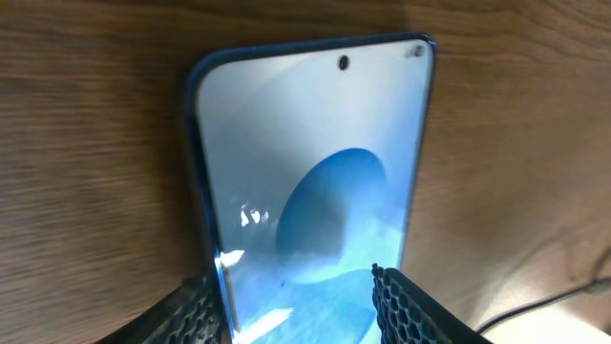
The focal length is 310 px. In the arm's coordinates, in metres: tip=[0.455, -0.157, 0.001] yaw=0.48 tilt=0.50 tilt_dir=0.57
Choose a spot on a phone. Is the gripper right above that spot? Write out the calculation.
Phone: at (304, 110)
Going straight down, the gripper lands at: (295, 272)
Gap right in the image ≈ 0.003 m
Gap up in the image ≈ 0.051 m
Image right, in the arm's axes = (cos(yaw), sin(yaw)) = (cos(0.48), sin(0.48)) = (0.887, 0.462)
Image up, in the arm's axes = (-sin(yaw), cos(yaw)) = (-0.462, 0.887)
Move = gap right * image right + gap up * image up = 0.003 * (0.887, 0.462) + 0.051 * (-0.462, 0.887) = (-0.021, 0.047) m
Goal = tip + move = (0.455, -0.157) + (-0.021, 0.047) = (0.434, -0.110) m
Distance to move = sqrt((-0.021)^2 + 0.047^2) = 0.051 m
Lined up (within 0.02 m)? 0.051 >= 0.02, so no
